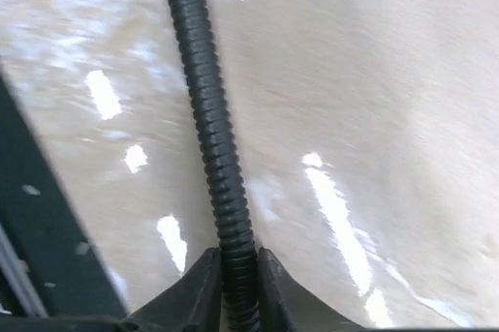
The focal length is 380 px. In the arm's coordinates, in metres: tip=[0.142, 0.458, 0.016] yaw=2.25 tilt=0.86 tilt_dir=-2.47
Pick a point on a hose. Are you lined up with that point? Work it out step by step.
Hose: pixel (215, 137)
Going straight down, the gripper lands at: (239, 256)
Offset right in the picture ≈ -0.009 m
Offset up in the picture ≈ 0.045 m
Picture right, in the arm's axes = (cos(yaw), sin(yaw)) = (cos(2.25), sin(2.25)) = (-0.628, 0.778)
Picture up, in the arm's axes = (-sin(yaw), cos(yaw)) = (-0.778, -0.628)
Move = offset right × picture right + offset up × picture up = -0.009 × (-0.628, 0.778) + 0.045 × (-0.778, -0.628) = (-0.029, -0.035) m
Target = tip + move = (0.142, 0.458) + (-0.029, -0.035) = (0.113, 0.423) m
Length of the move = √((-0.029)² + (-0.035)²) = 0.045 m
Lined up (within 0.02 m)? 0.045 ≥ 0.02, so no
